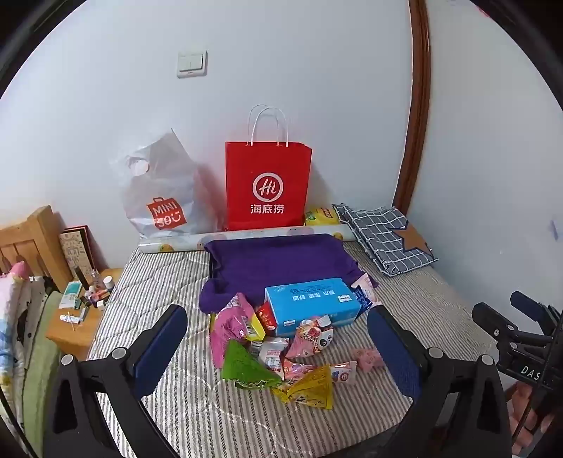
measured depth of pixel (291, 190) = 59 centimetres
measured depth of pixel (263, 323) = 33 centimetres
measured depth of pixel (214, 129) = 55 centimetres
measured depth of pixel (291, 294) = 36 centimetres
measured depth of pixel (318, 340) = 28 centimetres
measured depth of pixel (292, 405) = 24 centimetres
